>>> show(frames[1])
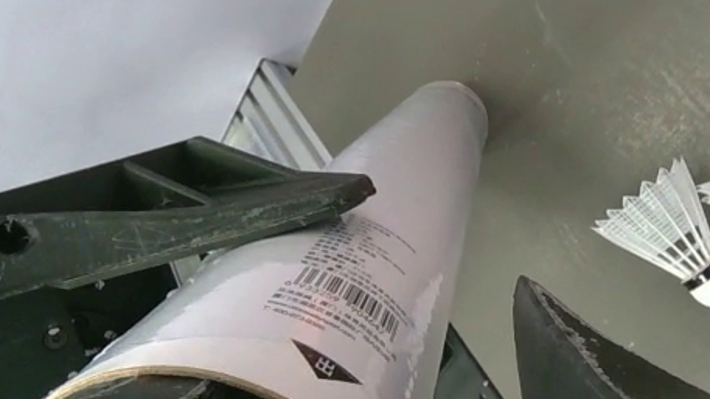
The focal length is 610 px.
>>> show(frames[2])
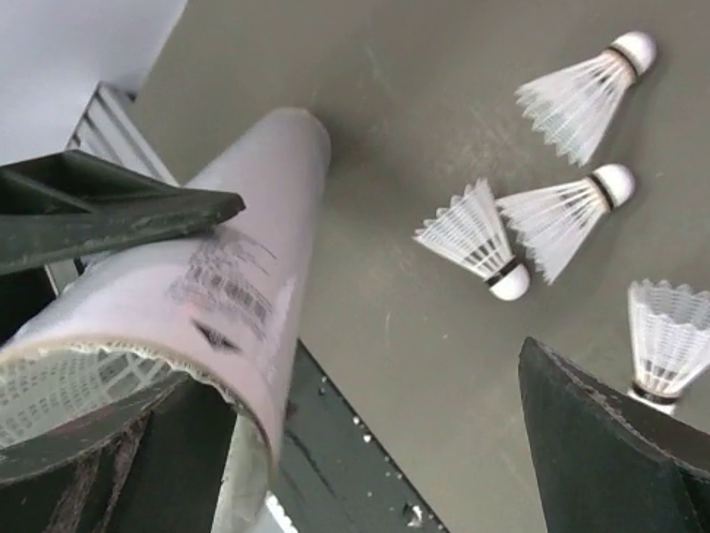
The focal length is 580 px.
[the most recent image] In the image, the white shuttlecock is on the right.
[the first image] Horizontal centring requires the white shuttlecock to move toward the left.
